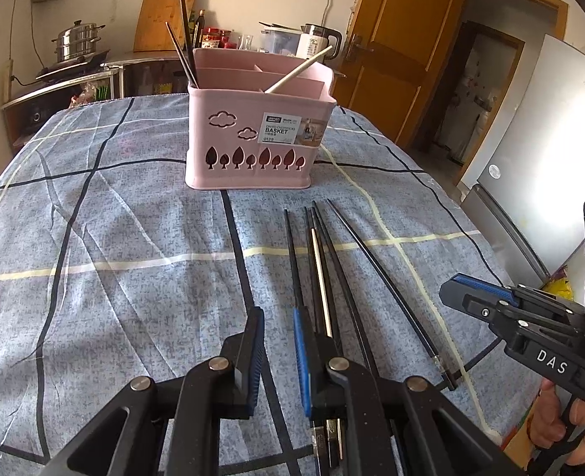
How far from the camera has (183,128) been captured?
0.341m

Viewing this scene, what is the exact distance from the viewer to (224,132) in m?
0.225

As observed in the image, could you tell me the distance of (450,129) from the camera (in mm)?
2856

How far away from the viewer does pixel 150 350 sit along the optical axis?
0.447 feet

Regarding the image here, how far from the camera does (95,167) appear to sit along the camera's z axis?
24.1 centimetres

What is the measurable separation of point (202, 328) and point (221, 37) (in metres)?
1.580

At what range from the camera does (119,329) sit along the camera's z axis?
13.7 cm

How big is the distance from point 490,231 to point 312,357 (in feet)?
3.339

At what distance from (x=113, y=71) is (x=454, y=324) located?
1.359 meters

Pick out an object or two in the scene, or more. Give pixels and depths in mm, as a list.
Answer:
- pink basket [257,140]: 243 mm
- plaid worktop [97,248]: 172 mm

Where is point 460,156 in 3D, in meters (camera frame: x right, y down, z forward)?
(2.627, -1.281, 3.223)

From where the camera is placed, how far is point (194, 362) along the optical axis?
0.460ft

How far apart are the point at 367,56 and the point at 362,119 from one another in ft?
3.284

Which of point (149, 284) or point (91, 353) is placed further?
point (149, 284)

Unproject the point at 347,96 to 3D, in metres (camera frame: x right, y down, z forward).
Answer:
(0.336, -0.858, 1.361)

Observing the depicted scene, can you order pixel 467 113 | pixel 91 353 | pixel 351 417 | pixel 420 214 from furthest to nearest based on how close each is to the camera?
pixel 467 113 → pixel 420 214 → pixel 91 353 → pixel 351 417

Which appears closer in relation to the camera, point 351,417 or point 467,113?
point 351,417

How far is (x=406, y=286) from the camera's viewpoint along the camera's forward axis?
0.229 metres
